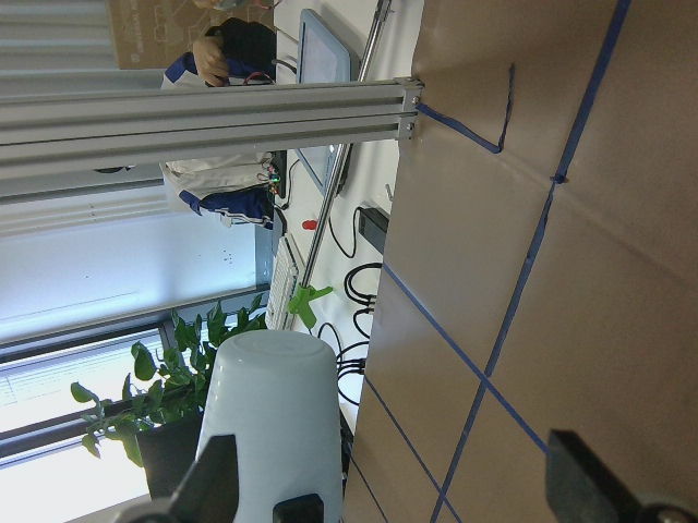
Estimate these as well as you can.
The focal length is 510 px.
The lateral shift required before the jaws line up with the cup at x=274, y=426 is 45 millimeters left.
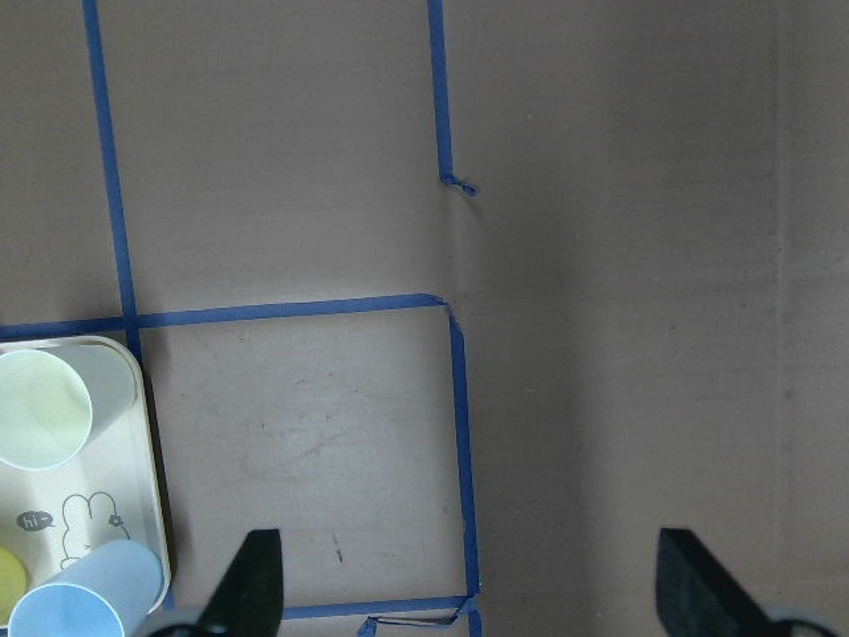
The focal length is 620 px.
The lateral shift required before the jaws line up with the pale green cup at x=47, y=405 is 301 millimeters left.
